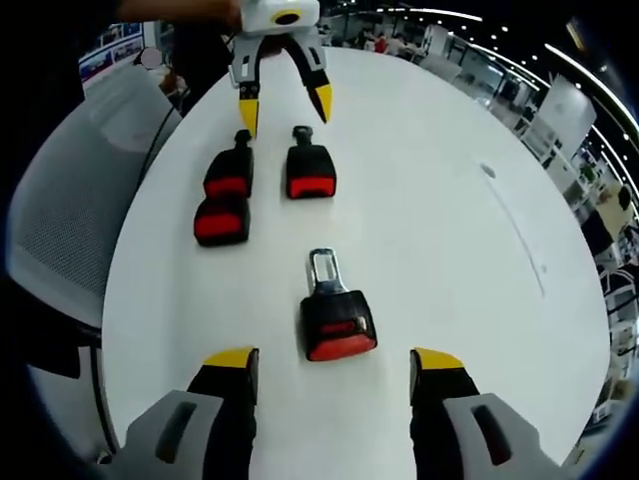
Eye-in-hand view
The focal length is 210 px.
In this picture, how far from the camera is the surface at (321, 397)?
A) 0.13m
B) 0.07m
A
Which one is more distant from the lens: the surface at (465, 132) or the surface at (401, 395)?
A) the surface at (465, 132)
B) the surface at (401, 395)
A
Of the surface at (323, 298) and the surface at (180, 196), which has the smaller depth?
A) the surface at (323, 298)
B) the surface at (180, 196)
A
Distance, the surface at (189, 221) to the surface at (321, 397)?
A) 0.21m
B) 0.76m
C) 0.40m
A
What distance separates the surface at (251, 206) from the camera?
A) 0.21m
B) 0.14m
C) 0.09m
A
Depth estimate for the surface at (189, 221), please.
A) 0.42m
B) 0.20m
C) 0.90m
B
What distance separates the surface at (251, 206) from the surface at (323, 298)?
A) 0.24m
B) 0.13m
B
